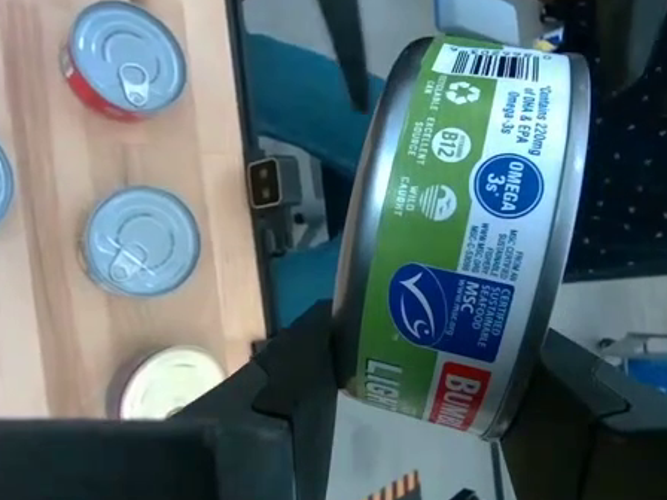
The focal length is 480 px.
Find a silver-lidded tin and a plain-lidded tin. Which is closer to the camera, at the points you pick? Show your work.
Silver-lidded tin: at (142, 234), depth ≈ 36.3 cm
Plain-lidded tin: at (466, 195), depth ≈ 7.8 cm
Depths: 7.8 < 36.3
Closer: plain-lidded tin
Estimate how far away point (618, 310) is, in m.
2.979
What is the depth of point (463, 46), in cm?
9.2
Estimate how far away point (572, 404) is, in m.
0.065
